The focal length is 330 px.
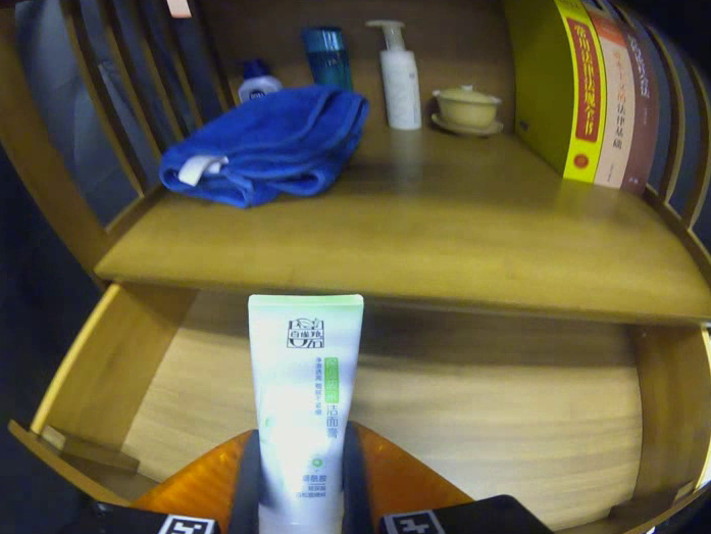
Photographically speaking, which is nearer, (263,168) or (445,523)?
(445,523)

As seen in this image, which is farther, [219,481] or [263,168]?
[263,168]

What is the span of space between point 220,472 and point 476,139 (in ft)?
1.590

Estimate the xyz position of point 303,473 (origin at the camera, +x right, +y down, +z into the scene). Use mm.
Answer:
(-17, 90, 104)

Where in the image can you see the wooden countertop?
[415, 237]

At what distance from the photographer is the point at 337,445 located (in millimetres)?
110

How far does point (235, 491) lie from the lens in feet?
0.242

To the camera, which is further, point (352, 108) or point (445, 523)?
point (352, 108)

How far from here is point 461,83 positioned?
0.408 meters

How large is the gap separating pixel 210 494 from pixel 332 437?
5.3cm

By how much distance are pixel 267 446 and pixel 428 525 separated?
74 millimetres

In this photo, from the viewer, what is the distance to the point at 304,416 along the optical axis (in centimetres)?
11.2

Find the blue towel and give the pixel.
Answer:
(264, 147)

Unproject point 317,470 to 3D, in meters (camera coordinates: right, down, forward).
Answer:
(-0.012, 0.088, 0.105)

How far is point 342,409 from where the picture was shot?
11.5 cm

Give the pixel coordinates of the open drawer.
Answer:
(456, 410)

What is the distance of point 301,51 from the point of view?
384 millimetres

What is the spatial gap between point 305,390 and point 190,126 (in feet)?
1.542

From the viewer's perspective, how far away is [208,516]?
5.8 centimetres

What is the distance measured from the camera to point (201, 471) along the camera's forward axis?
83 mm

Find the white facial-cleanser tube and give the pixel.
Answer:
[303, 410]
